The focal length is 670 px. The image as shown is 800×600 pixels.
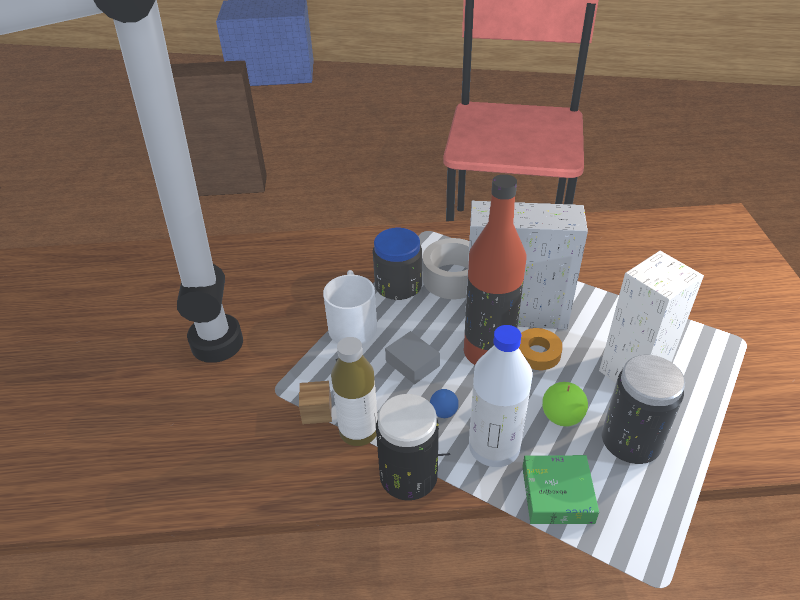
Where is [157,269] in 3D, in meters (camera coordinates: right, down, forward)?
(-0.427, -0.054, 1.180)

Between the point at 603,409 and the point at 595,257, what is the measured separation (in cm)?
33.8

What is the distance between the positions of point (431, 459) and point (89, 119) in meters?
3.207

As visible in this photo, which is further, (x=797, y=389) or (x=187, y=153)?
(x=797, y=389)

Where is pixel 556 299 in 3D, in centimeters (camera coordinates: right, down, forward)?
(23.5, -0.1, 100.5)

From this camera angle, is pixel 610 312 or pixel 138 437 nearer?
pixel 138 437

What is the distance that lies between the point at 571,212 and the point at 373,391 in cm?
37.9

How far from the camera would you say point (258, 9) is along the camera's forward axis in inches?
135.39

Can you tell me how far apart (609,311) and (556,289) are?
13.6 cm

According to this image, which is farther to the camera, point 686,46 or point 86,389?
point 686,46

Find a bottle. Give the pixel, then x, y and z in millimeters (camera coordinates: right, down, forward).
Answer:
(494, 273), at (122, -34, 866)

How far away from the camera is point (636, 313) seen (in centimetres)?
86.9

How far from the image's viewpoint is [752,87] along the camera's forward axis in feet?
11.246

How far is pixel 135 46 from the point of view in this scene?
701 millimetres

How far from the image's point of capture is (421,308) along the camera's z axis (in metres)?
1.089

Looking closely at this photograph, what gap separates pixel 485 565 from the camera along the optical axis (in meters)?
1.623

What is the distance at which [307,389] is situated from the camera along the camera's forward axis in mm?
919

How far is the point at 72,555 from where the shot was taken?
1668 millimetres
